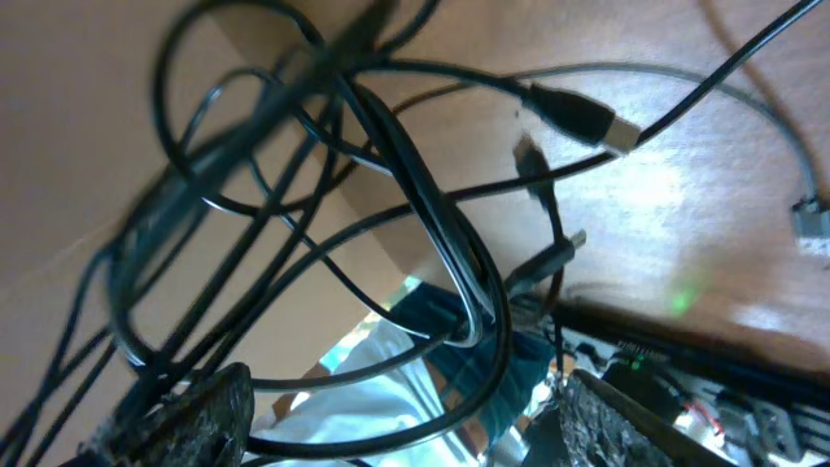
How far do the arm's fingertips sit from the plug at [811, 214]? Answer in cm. 23.0
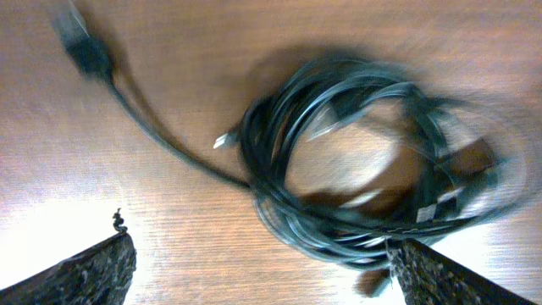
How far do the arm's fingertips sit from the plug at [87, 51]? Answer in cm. 11.4
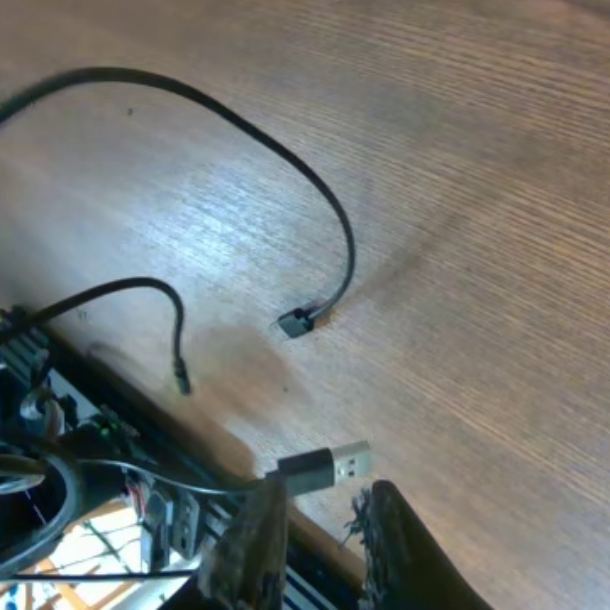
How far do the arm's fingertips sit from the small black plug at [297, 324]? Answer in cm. 21.7
